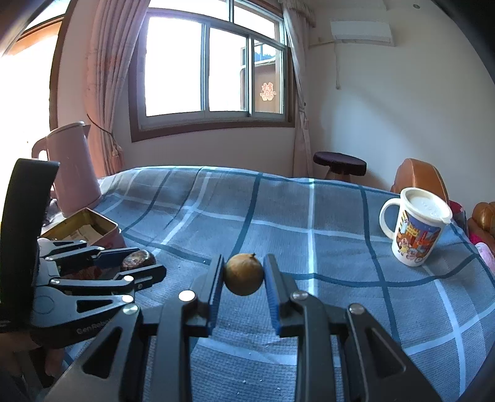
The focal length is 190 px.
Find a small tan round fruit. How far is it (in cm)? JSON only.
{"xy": [243, 274], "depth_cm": 10.8}
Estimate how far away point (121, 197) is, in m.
0.396
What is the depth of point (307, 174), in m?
2.356
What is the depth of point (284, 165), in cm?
229.1
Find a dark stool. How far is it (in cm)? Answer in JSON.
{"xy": [340, 163], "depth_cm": 169.6}
